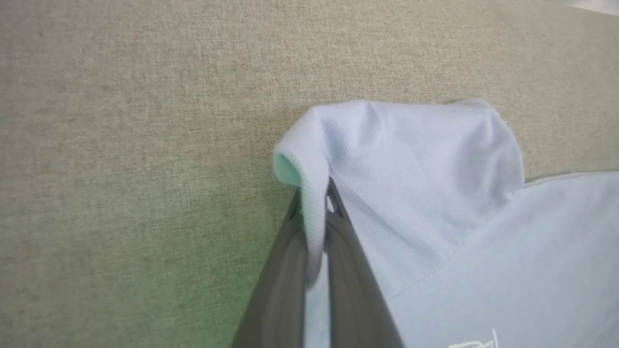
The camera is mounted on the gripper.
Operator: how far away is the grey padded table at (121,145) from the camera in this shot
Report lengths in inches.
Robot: Around 4 in.
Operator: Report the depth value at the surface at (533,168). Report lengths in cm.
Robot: Estimated at 15 cm.
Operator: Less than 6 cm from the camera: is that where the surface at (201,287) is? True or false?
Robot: false
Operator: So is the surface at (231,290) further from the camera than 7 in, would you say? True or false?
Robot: false
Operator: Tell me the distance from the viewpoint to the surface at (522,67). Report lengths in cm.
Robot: Roughly 15 cm from the viewpoint.
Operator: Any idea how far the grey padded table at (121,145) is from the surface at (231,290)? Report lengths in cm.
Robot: Approximately 8 cm.
